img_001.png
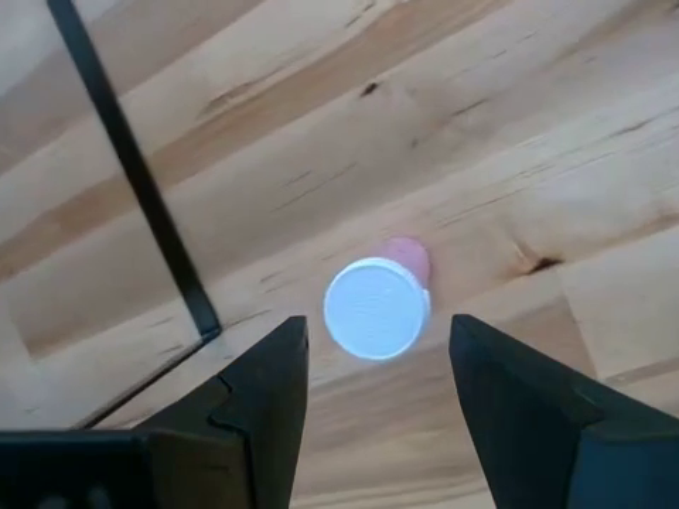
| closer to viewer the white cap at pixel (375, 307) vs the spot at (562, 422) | The spot at (562, 422) |
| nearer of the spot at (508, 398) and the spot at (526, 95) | The spot at (508, 398) |
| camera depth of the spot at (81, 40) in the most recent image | 20.1 centimeters |
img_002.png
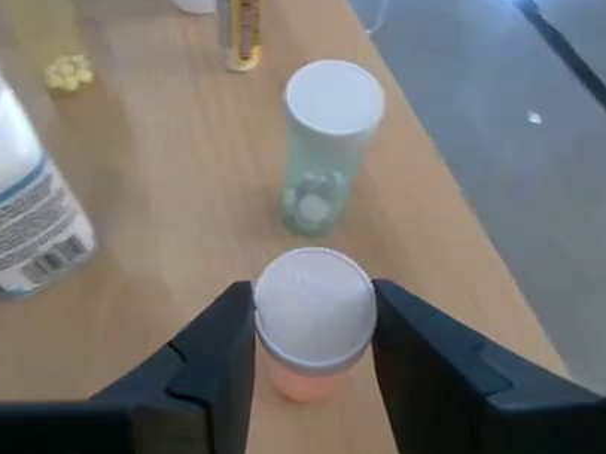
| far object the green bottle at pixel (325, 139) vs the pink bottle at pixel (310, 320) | The green bottle |
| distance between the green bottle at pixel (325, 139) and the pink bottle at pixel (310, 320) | 5.0 centimeters |
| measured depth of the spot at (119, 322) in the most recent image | 16.0 centimeters |
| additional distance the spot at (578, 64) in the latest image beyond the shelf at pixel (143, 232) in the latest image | 155.4 centimeters |
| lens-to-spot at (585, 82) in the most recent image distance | 169.0 centimeters |
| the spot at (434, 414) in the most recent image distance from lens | 7.4 centimeters |
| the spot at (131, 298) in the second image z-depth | 16.5 centimeters |
